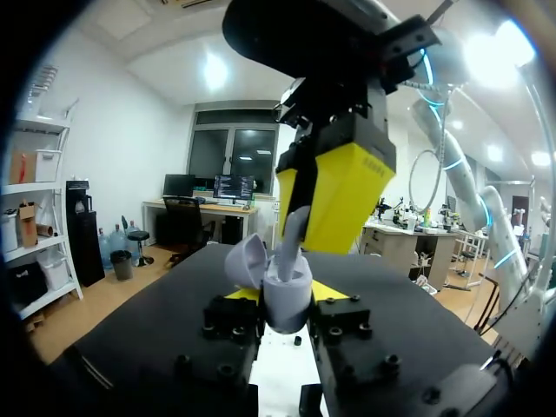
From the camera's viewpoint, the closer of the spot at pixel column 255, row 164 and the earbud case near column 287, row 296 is the earbud case near column 287, row 296.
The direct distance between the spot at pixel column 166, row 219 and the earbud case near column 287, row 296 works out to 3.04 m.
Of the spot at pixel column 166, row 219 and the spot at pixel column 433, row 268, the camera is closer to the spot at pixel column 433, row 268.
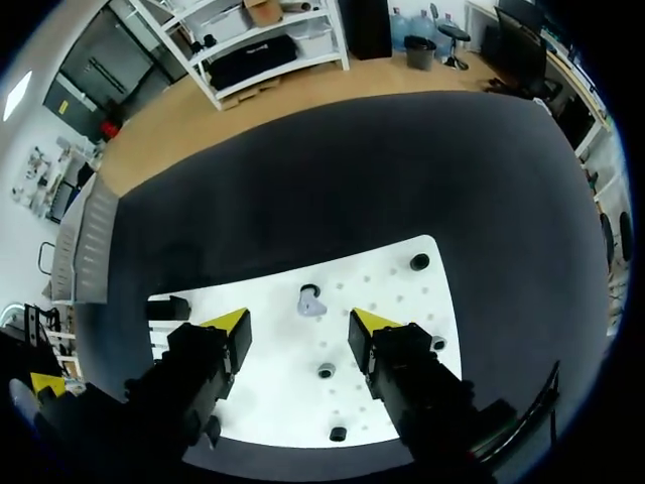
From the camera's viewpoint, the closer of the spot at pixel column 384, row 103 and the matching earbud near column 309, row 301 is the matching earbud near column 309, row 301.
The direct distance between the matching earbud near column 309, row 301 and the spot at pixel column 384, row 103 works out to 0.22 m.
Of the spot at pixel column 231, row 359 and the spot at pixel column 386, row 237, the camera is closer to the spot at pixel column 231, row 359.
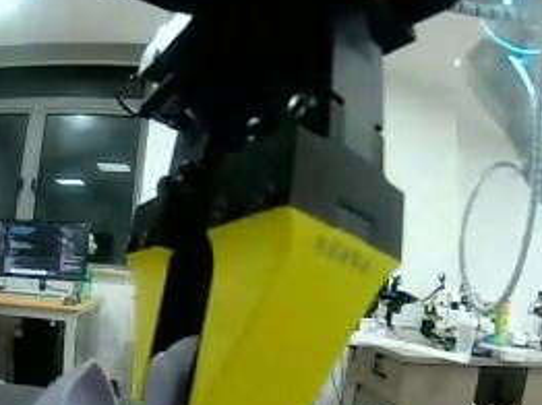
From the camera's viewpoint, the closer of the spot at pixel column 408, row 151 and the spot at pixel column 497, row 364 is the spot at pixel column 497, row 364.
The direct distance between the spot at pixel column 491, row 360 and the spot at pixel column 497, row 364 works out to 0.04 m.
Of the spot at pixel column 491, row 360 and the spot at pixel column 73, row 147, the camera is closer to the spot at pixel column 491, row 360.
